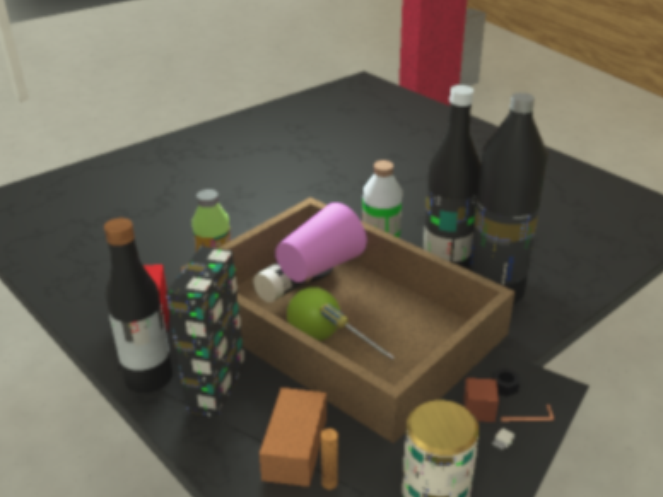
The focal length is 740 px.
What's the distance from my viewpoint to the bottle located at (x=135, y=313) (millimeters)? Leave out the unit.
882

Please tell me the depth of pixel (x=320, y=193) as seen from the camera. Answer in millimeters. Leave out the unit.
1367

Compare pixel (x=429, y=321) with the cube located at (x=481, y=398): which one is closer to the camera?
cube located at (x=481, y=398)

